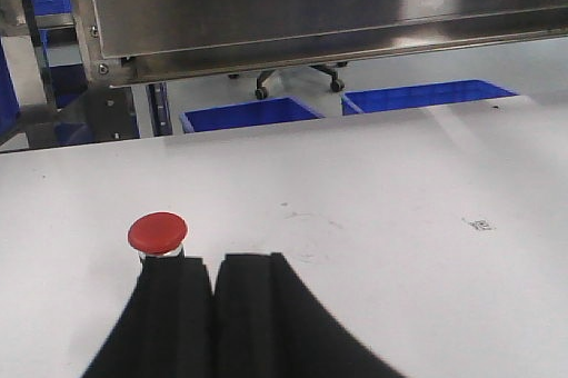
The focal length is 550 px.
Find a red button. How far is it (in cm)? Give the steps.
Pixel: (158, 232)
Endpoints: (127, 239), (188, 231)
Size in the image = √((188 - 127)² + (239 - 231)²) = 62 px
Physical size ≈ 4.0 cm
Distance = focal length × physical size / size in the image = 550 × 4.0 / 62 = 35.5 cm
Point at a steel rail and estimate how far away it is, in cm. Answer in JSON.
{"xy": [324, 6], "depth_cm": 55.4}
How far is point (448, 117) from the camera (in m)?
0.592
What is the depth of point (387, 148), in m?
0.548
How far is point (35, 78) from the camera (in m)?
0.692
